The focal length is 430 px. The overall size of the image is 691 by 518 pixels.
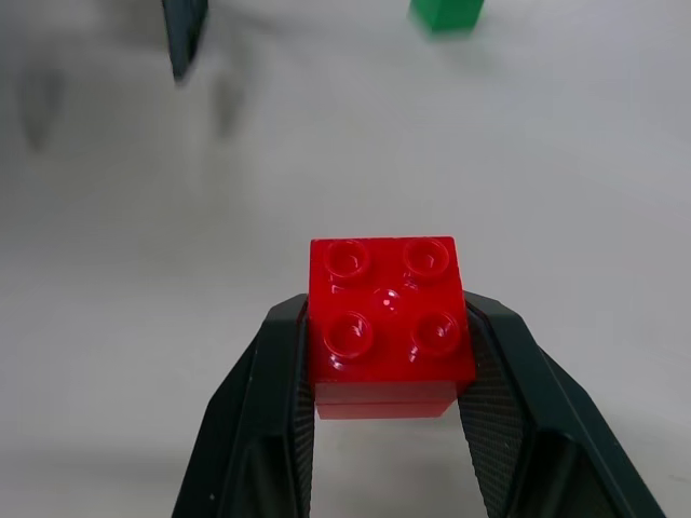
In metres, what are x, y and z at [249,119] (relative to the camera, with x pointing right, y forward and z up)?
(-0.043, 0.200, 0.066)

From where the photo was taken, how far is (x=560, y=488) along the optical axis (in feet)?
0.20

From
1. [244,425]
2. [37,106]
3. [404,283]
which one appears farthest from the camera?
[37,106]

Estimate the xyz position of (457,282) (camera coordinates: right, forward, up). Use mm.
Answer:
(23, 84, -4)

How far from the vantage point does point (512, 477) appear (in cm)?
6.4

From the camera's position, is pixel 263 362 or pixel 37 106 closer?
pixel 263 362

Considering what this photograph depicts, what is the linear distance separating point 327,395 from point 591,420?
4.5cm

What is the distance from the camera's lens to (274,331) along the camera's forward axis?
0.07 m

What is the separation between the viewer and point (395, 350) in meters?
0.08

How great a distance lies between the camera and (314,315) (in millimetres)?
82

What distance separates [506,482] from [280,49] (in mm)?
228

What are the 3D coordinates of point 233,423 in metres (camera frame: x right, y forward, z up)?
(-0.015, 0.061, -0.024)

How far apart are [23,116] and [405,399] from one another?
0.670 ft

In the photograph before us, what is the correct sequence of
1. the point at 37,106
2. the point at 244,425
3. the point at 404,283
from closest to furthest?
the point at 244,425, the point at 404,283, the point at 37,106

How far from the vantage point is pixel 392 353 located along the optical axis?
7.7cm

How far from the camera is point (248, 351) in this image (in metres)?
0.07

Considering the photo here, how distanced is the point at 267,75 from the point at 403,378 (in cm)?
18.9

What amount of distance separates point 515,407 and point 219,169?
15.6cm

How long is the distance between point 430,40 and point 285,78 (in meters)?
0.10

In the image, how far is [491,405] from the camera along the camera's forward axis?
0.07 metres

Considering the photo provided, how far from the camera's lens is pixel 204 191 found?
0.577 ft

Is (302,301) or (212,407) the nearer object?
(212,407)
